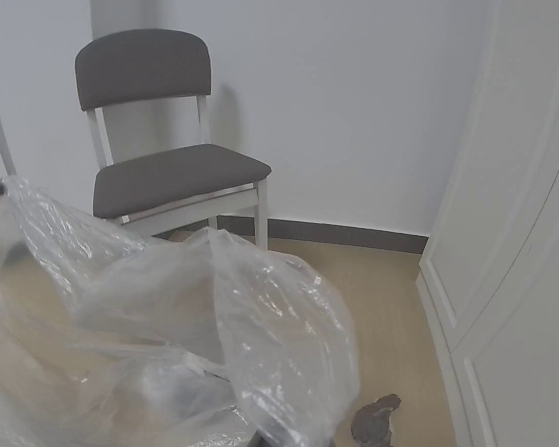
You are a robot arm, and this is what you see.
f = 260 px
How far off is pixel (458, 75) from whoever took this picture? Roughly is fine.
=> Maybe 75 cm.
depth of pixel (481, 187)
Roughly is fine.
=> 56 cm, roughly.
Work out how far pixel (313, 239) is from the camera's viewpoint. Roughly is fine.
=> It's roughly 115 cm from the lens.
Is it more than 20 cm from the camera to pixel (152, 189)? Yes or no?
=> Yes.
